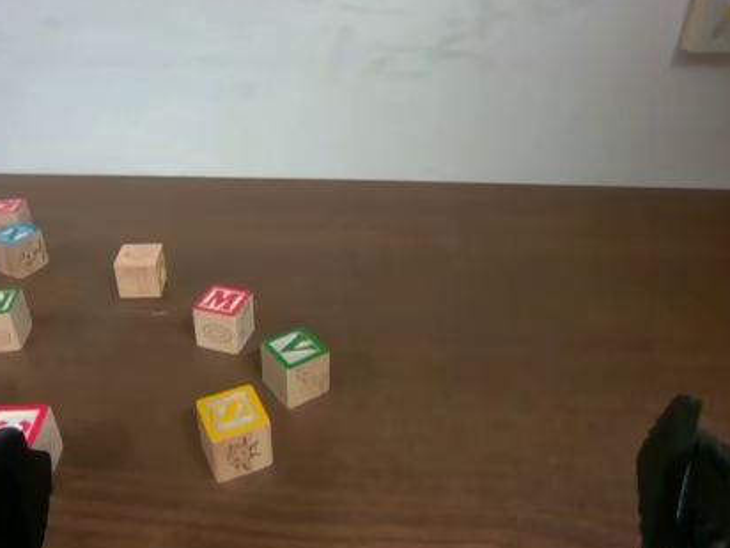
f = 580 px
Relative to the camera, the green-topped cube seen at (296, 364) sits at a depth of 0.32 m.
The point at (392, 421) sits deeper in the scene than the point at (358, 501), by 0.05 m.
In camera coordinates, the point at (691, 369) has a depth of 0.39 m.
